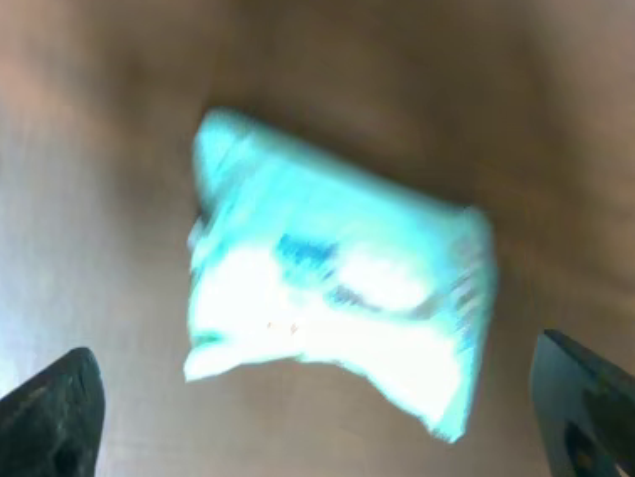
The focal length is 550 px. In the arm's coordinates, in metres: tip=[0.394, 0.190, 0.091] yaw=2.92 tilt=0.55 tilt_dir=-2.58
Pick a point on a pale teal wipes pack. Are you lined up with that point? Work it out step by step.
Pale teal wipes pack: pixel (345, 269)
Going straight down, the gripper lands at: (200, 289)
Error right in the image ≈ 0.042 m
Error up in the image ≈ 0.006 m
Image right, in the arm's axes = (cos(yaw), sin(yaw)) = (cos(2.92), sin(2.92)) = (-0.976, 0.220)
Image up, in the arm's axes = (-sin(yaw), cos(yaw)) = (-0.220, -0.976)
Move = error right · image right + error up · image up = 0.042 · (-0.976, 0.220) + 0.006 · (-0.220, -0.976) = (-0.042, 0.003) m
Target = tip + move = (0.394, 0.190) + (-0.042, 0.003) = (0.352, 0.193) m
Distance to move = √((-0.042)² + 0.003²) = 0.042 m
Lined up (within 0.02 m)? 0.042 ≥ 0.02, so no
